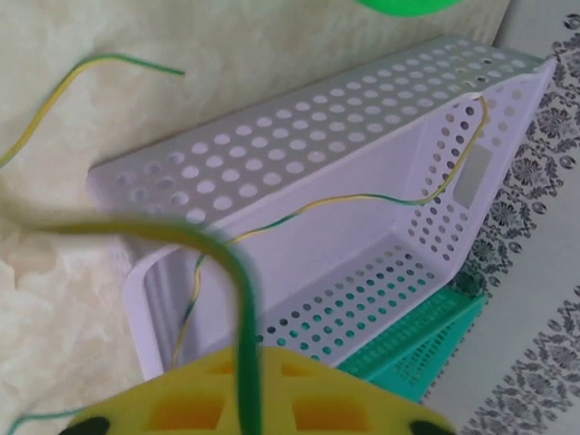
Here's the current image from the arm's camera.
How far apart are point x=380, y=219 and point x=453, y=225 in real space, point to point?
2.9in
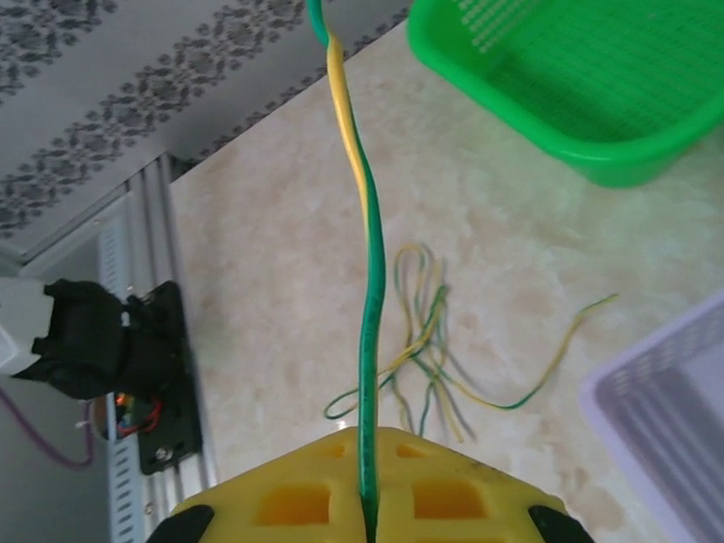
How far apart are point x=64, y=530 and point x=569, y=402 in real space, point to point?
19.6in
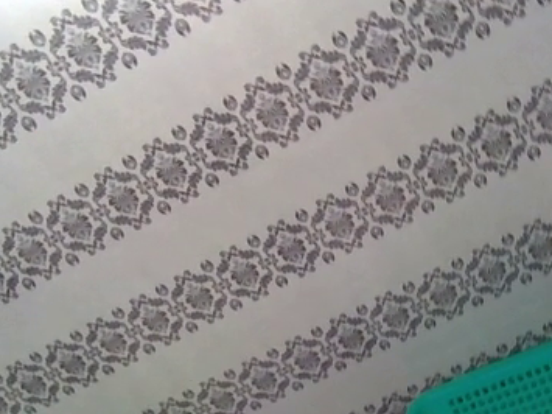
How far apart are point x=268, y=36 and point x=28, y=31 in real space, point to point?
8.5in
